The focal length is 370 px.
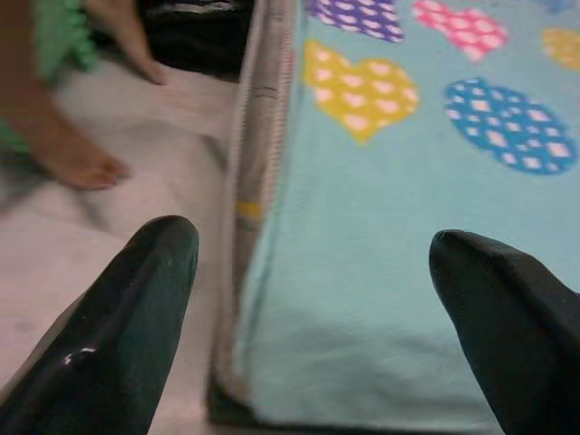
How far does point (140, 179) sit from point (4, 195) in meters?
0.283

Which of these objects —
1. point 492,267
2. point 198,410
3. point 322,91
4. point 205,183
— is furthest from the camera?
point 205,183

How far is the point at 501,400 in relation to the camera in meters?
0.073

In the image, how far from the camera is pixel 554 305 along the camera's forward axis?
6.2cm

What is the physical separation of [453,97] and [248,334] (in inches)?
11.95

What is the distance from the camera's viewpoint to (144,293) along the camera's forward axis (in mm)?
65

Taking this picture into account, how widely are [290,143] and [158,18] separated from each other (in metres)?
0.838

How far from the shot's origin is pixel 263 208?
0.790 feet

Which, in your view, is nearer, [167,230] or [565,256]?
[167,230]

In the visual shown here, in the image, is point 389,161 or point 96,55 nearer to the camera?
point 389,161

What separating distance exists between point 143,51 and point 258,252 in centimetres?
83.4

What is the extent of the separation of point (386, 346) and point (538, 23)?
0.554 metres

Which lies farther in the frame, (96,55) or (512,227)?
(96,55)

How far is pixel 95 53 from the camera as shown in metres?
0.894

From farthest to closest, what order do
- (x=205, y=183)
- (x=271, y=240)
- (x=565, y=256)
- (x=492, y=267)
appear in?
(x=205, y=183) > (x=565, y=256) > (x=271, y=240) > (x=492, y=267)

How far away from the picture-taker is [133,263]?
7.1 cm

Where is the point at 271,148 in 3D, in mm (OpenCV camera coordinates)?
(-17, -51, 279)

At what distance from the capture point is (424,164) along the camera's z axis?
295mm

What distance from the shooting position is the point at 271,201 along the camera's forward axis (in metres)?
0.240

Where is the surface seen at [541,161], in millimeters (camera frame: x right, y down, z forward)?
(222, -49, 328)

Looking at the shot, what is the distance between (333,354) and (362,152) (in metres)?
0.154

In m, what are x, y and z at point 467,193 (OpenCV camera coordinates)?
(0.134, -0.017, 0.285)

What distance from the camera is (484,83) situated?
0.393 m
